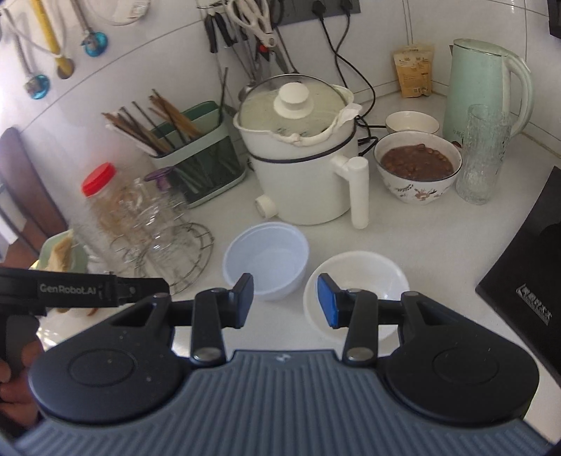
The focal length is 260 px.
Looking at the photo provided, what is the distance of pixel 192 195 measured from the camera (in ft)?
1.672

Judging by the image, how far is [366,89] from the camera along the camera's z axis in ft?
2.195

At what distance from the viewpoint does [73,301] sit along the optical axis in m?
0.104

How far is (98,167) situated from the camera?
453 millimetres

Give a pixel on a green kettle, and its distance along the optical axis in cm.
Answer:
(484, 88), 32.1 cm

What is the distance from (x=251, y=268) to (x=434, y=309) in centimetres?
32.5

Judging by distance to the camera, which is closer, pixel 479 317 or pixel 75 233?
pixel 479 317

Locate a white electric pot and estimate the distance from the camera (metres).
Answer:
(302, 168), 0.330 metres

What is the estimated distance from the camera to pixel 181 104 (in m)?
0.491

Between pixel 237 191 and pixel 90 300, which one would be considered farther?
pixel 237 191

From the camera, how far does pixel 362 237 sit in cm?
37.4

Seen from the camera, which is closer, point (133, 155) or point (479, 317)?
point (479, 317)

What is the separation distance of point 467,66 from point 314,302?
0.482 metres

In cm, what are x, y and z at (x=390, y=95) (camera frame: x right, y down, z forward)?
(34.2, -38.2, 71.6)

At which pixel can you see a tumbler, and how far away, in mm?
(486,154), 303 mm

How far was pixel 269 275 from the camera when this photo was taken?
0.366 metres

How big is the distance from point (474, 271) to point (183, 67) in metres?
0.632

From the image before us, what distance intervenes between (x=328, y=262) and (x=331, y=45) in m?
0.546

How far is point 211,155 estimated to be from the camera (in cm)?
48.5

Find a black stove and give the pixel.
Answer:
(526, 281)

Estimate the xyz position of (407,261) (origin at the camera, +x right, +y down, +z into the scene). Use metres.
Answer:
(0.171, 0.064, 0.325)
